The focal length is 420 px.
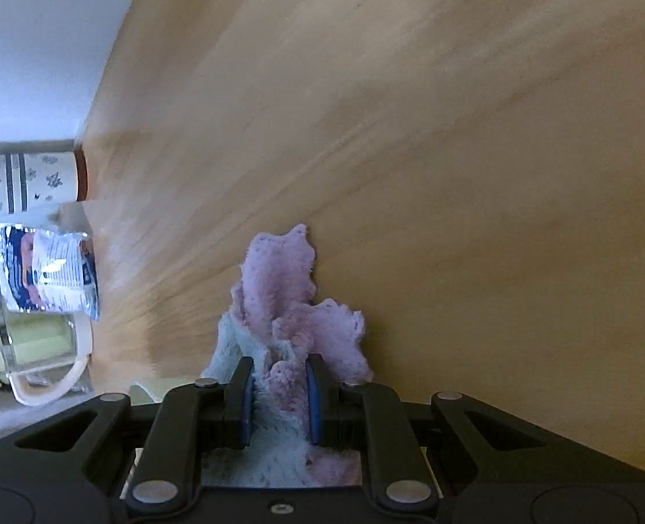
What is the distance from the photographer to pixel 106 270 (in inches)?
17.69

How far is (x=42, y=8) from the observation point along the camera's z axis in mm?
249

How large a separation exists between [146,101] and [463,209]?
10.05 inches

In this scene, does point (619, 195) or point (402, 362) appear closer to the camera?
point (619, 195)

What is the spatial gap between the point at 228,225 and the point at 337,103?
9.9 cm

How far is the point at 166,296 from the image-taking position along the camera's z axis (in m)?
0.31

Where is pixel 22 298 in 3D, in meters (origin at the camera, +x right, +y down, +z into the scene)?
(-0.399, 0.048, 0.486)

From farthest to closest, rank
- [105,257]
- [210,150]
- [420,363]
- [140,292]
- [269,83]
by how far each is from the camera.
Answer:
[105,257] → [140,292] → [210,150] → [269,83] → [420,363]

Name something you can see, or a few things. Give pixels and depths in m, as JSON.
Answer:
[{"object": "handle", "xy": [54, 390], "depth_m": 0.593}, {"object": "foil packet", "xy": [48, 273], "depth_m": 0.467}, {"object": "red-capped patterned canister", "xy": [14, 186], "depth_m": 0.402}]

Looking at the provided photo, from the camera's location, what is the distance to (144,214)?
0.32 m

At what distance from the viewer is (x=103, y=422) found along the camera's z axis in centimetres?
7.1

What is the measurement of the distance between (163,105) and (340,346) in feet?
0.69

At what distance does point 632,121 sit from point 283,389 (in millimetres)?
118

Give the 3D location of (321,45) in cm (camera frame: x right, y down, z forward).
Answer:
(0.1, -8.3, 15.4)

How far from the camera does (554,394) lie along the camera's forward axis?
0.363 ft

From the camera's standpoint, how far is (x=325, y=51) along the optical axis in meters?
0.15

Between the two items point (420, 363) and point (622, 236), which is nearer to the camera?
point (622, 236)

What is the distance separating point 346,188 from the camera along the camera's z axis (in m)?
0.16
